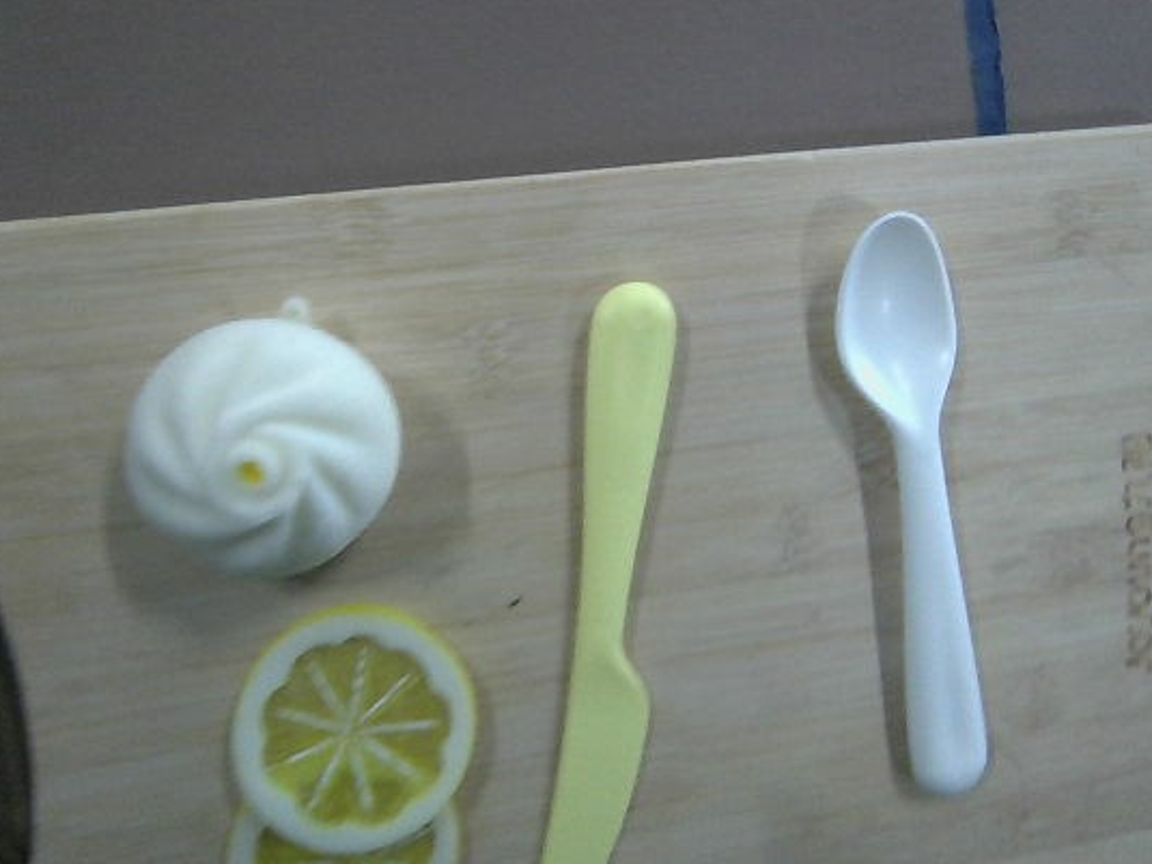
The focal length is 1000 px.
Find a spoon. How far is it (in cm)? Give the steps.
Position in the image: (896, 313)
Edges: (887, 215), (931, 790)
Size in the image = √((931 - 887)² + (790 - 215)²) = 577 px
Real size ≈ 16.0 cm
Distance = focal length · real size / size in the image = 1000 · 16.0 / 577 = 27.7 cm
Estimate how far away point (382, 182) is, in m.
0.253
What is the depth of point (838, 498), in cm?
27.3
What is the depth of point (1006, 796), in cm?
28.9
